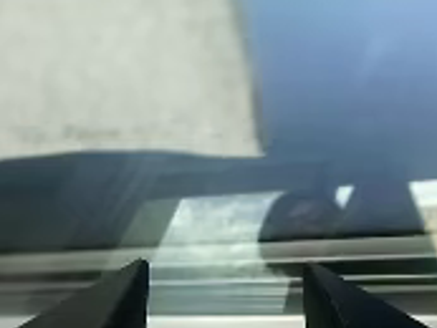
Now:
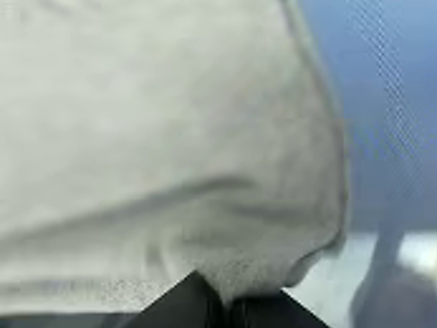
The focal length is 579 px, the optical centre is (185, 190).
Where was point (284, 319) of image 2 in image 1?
on the gripper
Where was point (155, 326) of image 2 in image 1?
on the gripper
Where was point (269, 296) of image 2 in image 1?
on the gripper
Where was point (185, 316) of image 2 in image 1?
on the gripper
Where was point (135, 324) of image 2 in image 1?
on the gripper
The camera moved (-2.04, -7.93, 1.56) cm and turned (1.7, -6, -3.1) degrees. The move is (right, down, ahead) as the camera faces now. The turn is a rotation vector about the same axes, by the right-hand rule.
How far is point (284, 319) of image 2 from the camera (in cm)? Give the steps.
In image 1: it moves with the camera, so can't triangulate
Estimated depth: about 12.1 cm
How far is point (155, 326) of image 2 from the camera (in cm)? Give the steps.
In image 1: it moves with the camera, so can't triangulate
Estimated depth: about 11.7 cm
